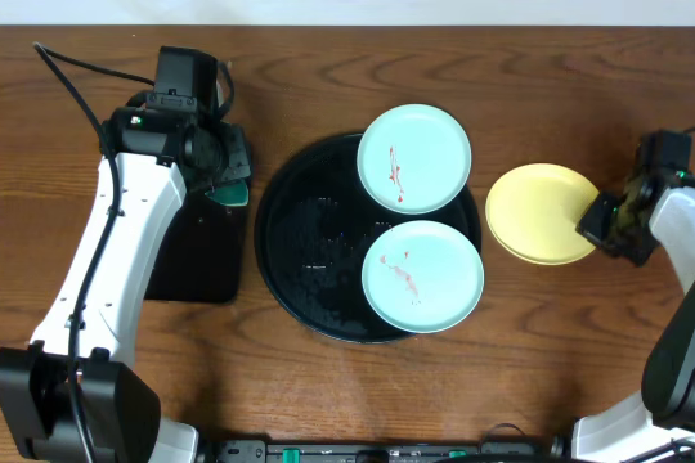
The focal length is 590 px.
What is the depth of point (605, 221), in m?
0.803
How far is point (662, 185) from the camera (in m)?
0.626
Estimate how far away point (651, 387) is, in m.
0.499
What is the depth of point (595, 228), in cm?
81.3
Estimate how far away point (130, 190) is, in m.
0.485
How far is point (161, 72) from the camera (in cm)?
57.5
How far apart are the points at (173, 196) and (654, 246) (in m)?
0.646
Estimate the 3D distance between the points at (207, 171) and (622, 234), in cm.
53.2
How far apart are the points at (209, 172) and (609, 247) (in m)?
0.550
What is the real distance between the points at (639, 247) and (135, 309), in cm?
66.5
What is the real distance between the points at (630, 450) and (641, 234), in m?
0.273
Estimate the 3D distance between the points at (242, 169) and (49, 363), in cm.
32.5
